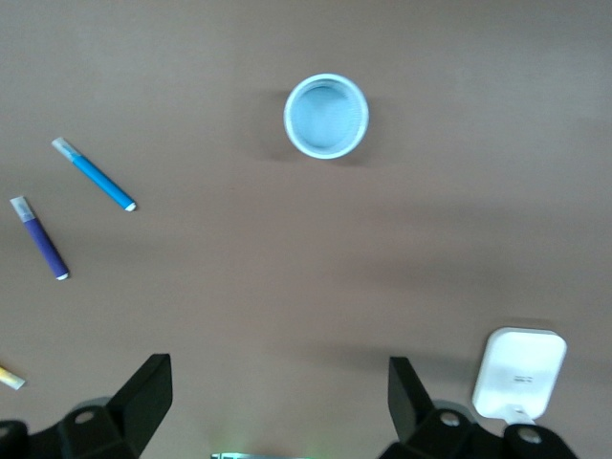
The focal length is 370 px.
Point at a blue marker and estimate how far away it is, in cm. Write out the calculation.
Pixel: (83, 164)
Endpoints: (55, 139), (134, 209)
Span in the image = √((134 - 55)² + (209 - 139)²) = 106 px
Actual span ≈ 13.8 cm
Distance = focal length · actual span / span in the image = 370 · 13.8 / 106 = 48.2 cm
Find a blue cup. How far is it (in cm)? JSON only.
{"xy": [326, 107], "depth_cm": 48.8}
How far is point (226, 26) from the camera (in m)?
0.465
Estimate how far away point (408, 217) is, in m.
0.537
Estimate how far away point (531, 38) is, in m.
0.469
